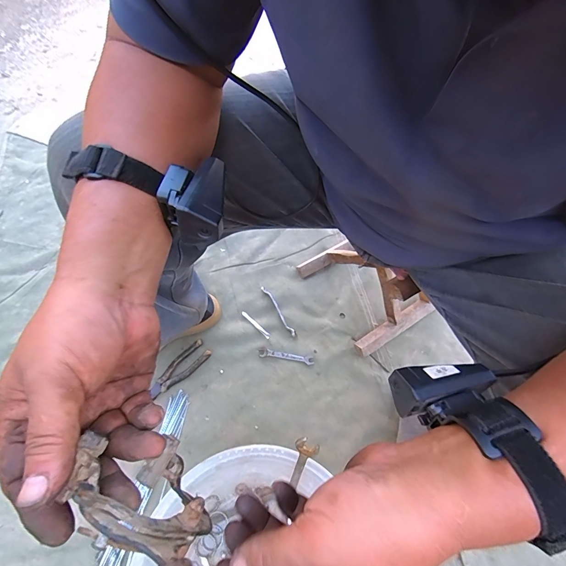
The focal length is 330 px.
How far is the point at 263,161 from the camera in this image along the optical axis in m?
0.361

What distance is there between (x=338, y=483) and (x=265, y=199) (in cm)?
29.3

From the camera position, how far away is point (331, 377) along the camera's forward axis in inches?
27.64

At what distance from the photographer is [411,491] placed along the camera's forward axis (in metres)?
0.173

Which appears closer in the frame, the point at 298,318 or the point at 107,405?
the point at 107,405

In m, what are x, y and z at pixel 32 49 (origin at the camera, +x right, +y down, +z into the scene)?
(-0.880, -0.820, 1.166)

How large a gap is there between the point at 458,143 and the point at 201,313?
1.715 ft

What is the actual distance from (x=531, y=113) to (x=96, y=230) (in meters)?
0.248

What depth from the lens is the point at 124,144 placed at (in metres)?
0.236

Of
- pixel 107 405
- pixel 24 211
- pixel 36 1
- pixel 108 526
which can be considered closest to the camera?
pixel 108 526

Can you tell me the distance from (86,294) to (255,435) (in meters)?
0.533

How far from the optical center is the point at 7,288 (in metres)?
0.754

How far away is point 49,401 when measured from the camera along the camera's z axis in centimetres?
16.7

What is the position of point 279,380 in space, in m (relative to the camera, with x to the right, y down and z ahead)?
(-0.007, 0.203, 0.694)

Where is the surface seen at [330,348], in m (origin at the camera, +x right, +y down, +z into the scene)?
(0.105, 0.145, 0.728)

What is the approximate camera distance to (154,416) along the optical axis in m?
0.197

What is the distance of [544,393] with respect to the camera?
20.7 cm

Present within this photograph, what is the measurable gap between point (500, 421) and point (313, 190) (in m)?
0.288

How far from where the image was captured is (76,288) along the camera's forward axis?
19.7cm

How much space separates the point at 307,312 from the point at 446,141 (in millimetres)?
602

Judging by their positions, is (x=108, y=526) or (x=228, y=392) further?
(x=228, y=392)

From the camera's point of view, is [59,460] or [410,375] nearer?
[59,460]

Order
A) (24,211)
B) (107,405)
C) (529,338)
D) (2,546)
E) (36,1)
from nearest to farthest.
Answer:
(107,405)
(529,338)
(2,546)
(24,211)
(36,1)
